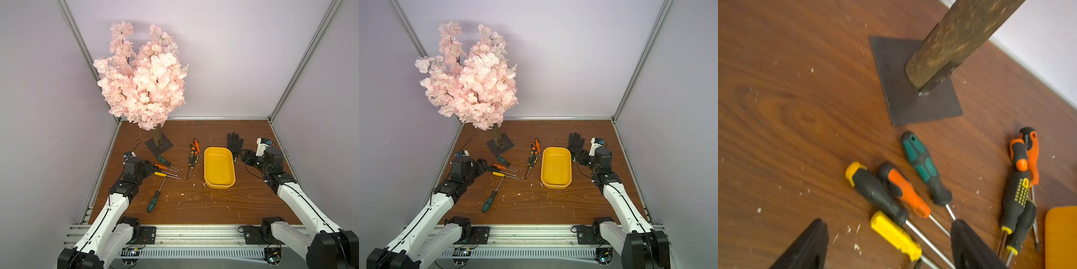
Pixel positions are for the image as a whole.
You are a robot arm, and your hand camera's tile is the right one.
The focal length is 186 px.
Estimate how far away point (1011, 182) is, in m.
0.321
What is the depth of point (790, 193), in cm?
19.7
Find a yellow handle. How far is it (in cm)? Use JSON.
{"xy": [893, 236], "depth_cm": 21.0}
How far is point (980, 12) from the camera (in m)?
0.191
